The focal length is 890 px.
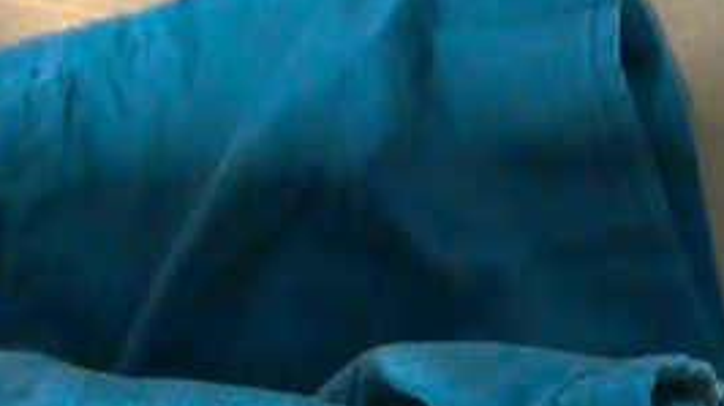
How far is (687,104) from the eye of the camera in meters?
0.34

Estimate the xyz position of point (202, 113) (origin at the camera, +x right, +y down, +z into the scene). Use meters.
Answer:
(-0.073, -0.042, 0.428)

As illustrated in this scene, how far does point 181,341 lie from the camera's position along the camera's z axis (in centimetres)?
39.8

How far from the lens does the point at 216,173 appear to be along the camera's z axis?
1.344ft

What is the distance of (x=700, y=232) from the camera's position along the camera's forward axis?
1.054 ft

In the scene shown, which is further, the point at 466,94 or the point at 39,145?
the point at 39,145

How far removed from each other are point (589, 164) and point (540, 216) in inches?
1.11

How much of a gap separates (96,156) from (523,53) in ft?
0.71

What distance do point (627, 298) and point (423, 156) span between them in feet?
0.34

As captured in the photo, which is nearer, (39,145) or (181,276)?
(181,276)

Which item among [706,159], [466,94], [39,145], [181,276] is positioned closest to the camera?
[706,159]

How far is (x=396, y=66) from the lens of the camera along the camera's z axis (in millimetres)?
379

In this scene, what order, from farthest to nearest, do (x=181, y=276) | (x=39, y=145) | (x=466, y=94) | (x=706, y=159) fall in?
1. (x=39, y=145)
2. (x=181, y=276)
3. (x=466, y=94)
4. (x=706, y=159)

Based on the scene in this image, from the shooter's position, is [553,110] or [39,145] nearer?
[553,110]

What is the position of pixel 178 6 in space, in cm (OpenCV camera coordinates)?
(-8.8, -9.7, 44.9)

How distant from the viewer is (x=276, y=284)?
15.25 inches

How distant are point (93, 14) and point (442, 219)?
22.9cm

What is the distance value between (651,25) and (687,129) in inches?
1.85

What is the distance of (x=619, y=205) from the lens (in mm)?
333

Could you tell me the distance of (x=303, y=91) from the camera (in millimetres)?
396

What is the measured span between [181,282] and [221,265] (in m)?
0.02

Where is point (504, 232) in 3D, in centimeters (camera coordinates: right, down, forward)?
(5.8, 1.2, 34.9)

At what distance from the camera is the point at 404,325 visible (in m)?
0.36
